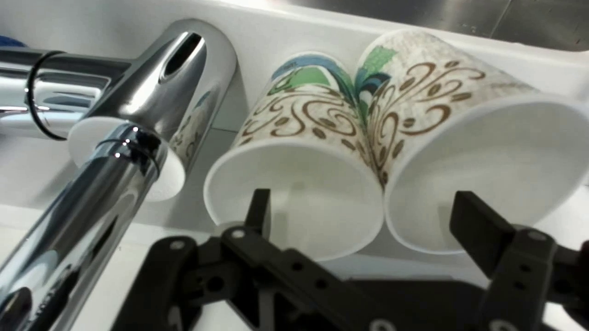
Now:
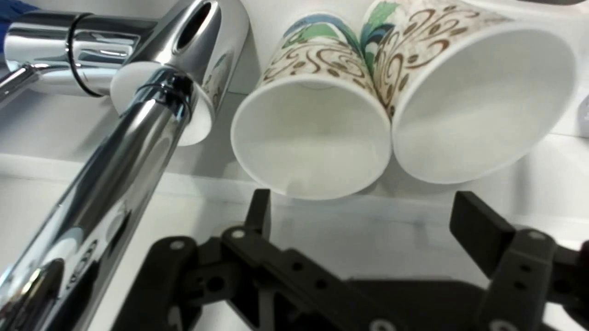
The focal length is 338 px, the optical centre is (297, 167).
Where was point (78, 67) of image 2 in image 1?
[40, 110]
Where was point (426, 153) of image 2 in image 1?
[423, 220]
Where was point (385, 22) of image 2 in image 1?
[381, 71]
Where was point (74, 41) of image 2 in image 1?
[37, 82]
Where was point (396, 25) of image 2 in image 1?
[393, 77]
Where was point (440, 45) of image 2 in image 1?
[440, 111]
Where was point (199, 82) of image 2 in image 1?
[172, 132]
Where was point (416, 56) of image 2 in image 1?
[412, 120]
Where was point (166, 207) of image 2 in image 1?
[136, 259]
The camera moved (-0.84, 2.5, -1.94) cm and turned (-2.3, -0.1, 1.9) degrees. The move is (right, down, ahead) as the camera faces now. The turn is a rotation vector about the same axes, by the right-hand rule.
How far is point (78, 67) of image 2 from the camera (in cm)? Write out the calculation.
In image 1: (40, 110)
Lens distortion: small
Corrected for the turn = (40, 110) rotated by (2.3, 0.1, -1.9) degrees = (37, 105)
Disparity in x = 37 − 78 = -41 px
Pixels from centre = 37 − 297 = -260 px
Depth = (focal length × move right − pixels from centre × move ahead) / disparity = (338 × (-0.84) − (-260) × (-1.94)) / (-41) = (-283.92 − 504.4) / (-41) = -788.32 / (-41) = 19.2 cm
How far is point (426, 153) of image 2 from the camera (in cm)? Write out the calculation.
In image 1: (423, 220)
Lens distortion: small
Corrected for the turn = (423, 220) rotated by (2.3, 0.1, -1.9) degrees = (424, 202)
Disparity in y = 202 − 153 = 49 px
Pixels from centre = 202 − 167 = 35 px
Depth = (focal length × move down − pixels from centre × move ahead) / disparity = (338 × 2.5 − 35 × (-1.94)) / 49 = (845 − (-67.9)) / 49 = 912.9 / 49 = 18.6 cm
